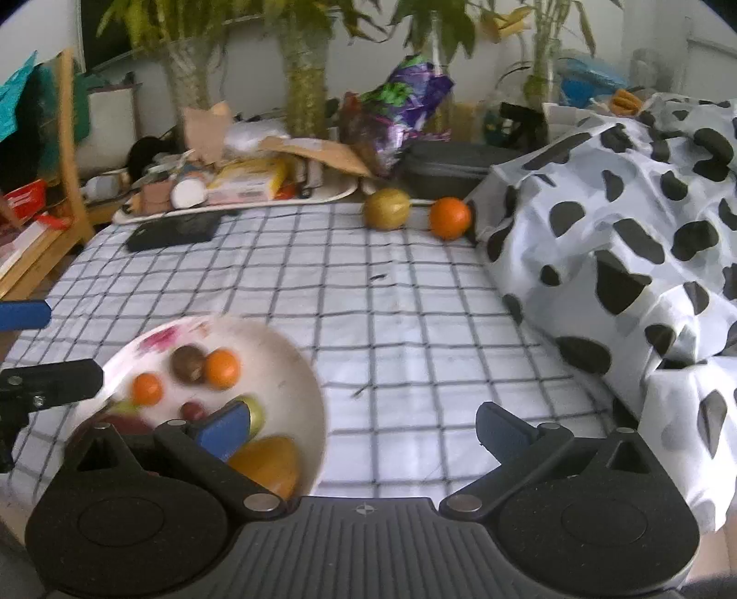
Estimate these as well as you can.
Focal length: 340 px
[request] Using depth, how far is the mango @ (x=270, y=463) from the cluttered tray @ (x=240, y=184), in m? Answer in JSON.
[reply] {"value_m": 0.436}
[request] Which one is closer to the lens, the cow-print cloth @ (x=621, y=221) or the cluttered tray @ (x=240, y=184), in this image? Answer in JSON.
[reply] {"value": "cow-print cloth"}
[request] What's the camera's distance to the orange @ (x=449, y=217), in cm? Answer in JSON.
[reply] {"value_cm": 38.3}
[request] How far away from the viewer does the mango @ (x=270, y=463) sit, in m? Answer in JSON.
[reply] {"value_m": 0.171}
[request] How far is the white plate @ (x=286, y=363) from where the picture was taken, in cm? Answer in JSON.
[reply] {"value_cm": 24.6}
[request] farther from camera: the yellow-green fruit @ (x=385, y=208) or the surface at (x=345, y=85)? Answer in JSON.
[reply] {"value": "surface at (x=345, y=85)"}
